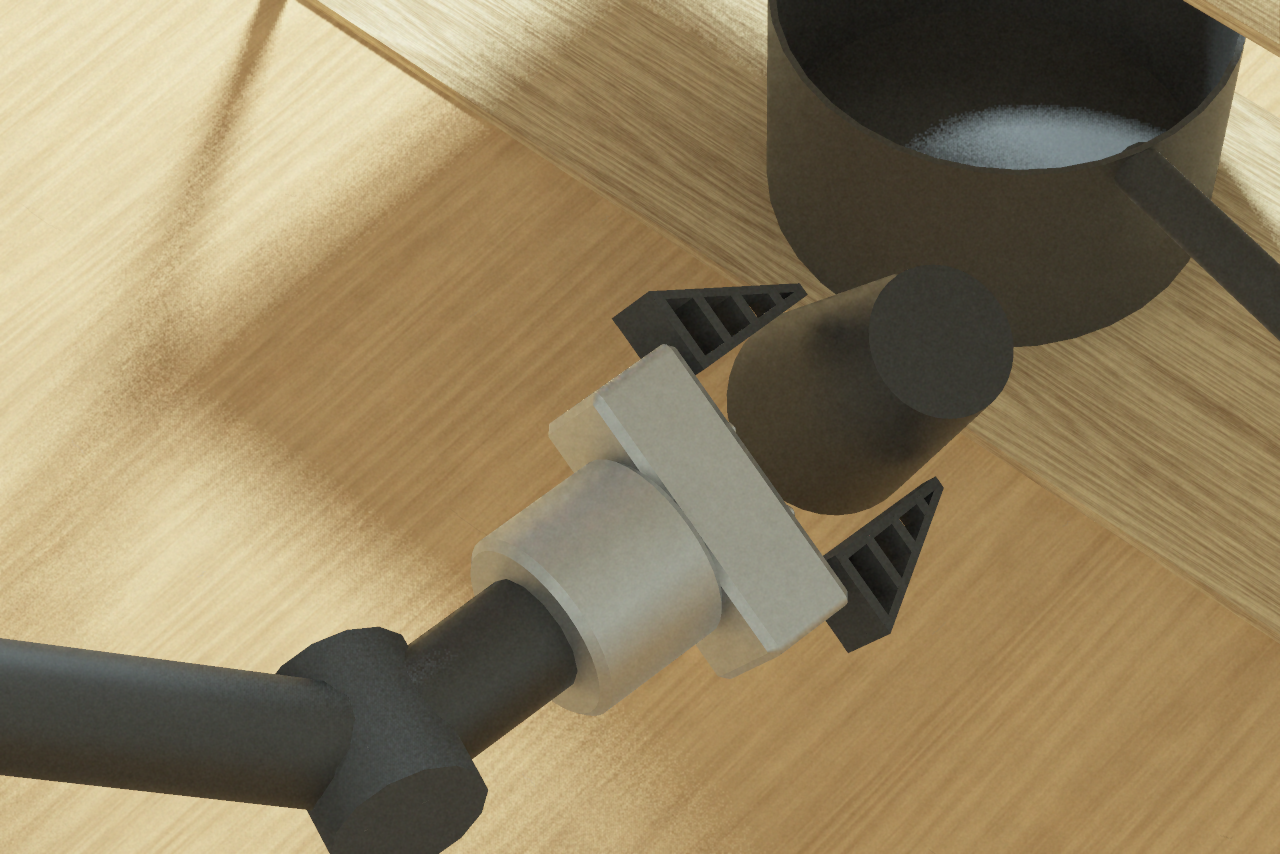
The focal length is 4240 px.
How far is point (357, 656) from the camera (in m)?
1.351
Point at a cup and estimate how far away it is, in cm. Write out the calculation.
Position in the image: (868, 385)
Edge pixels: (819, 300), (930, 457)
Span in pixels = √((930 − 819)² + (457 − 300)²) = 192 px
Real span ≈ 6.6 cm
Distance = focal length × real span / span in pixels = 4240 × 6.6 / 192 = 145.8 cm
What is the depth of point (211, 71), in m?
1.894
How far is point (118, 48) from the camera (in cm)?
190.2
